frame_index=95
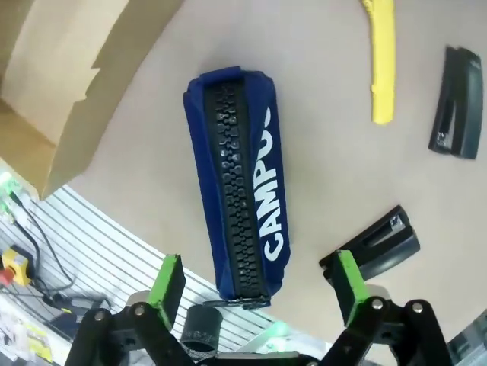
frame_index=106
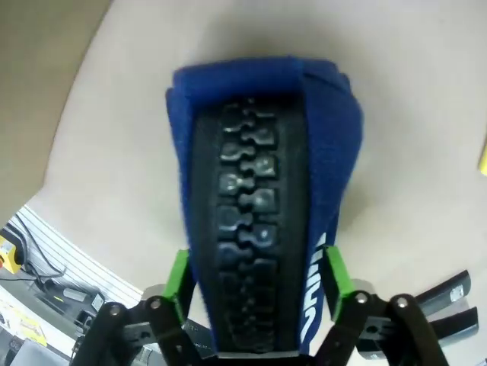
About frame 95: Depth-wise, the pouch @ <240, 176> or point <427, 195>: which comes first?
the pouch @ <240, 176>
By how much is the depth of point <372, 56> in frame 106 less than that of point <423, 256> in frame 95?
7.8in
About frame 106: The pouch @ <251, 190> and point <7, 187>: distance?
6.1in
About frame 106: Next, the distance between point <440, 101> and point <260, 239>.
4.7in
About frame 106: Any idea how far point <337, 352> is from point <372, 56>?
4.8in
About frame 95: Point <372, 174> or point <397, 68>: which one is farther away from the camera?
point <372, 174>
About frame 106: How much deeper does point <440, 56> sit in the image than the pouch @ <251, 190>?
1.1in
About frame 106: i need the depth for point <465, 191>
5.3in
